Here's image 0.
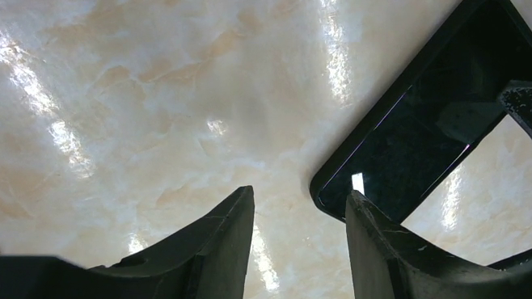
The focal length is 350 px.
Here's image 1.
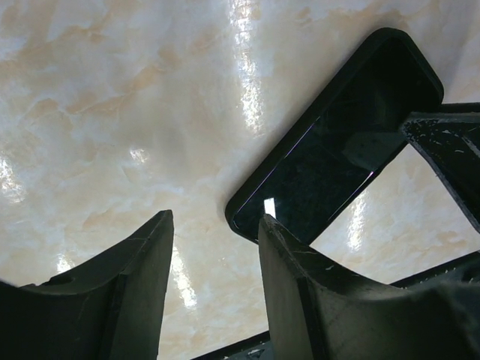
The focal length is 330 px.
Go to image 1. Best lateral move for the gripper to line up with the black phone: right.
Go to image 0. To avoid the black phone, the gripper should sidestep left.
